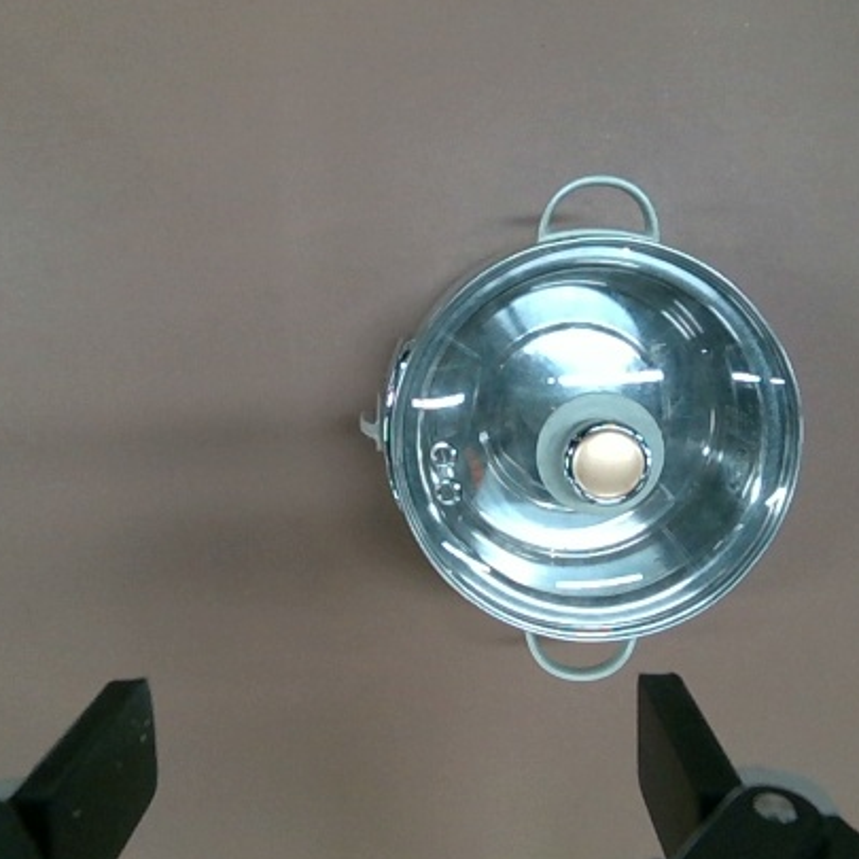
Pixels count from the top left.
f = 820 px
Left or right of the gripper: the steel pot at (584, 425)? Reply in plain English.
To bring the tool in line with the steel pot at (584, 425), nudge it right.
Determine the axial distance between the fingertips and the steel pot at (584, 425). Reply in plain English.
Looking down the gripper's axis, the fingertips are behind the steel pot at (584, 425) by 27.1 cm.
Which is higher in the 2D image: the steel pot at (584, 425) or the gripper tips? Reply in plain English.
In the 2D image, the steel pot at (584, 425) appears higher than the gripper tips.
